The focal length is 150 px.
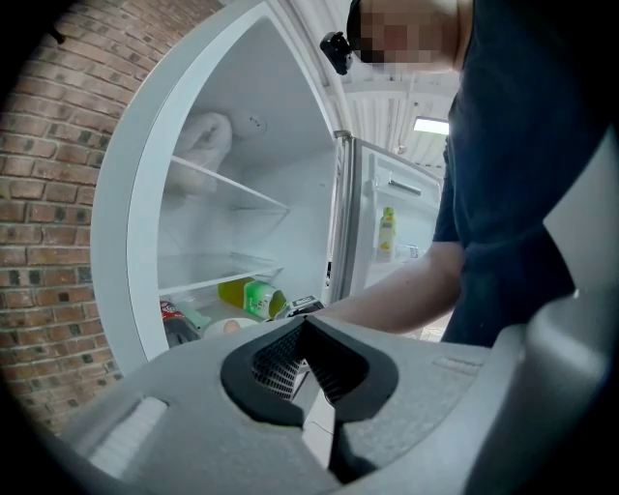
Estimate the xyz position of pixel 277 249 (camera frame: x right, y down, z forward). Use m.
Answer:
(-0.113, 0.014, 0.516)

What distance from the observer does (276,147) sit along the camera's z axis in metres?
0.437

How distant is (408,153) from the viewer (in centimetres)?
222.6

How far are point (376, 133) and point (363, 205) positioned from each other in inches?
97.08

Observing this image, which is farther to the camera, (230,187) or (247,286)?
(247,286)

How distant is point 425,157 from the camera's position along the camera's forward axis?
2.180 meters

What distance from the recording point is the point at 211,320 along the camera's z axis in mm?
377

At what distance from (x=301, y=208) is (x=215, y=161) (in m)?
0.294

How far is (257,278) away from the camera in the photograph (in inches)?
21.34

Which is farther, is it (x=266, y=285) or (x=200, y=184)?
(x=266, y=285)

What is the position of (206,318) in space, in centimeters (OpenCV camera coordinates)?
(-29.3, 20.9, 34.4)

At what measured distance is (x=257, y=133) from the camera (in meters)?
0.362

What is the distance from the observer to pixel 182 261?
1.325ft

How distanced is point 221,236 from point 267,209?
0.227m

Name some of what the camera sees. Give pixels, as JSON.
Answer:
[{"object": "plate", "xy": [219, 328]}]

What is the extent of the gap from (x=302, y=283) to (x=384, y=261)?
270 mm

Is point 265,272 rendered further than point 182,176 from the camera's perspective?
Yes

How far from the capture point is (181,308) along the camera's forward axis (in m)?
0.328
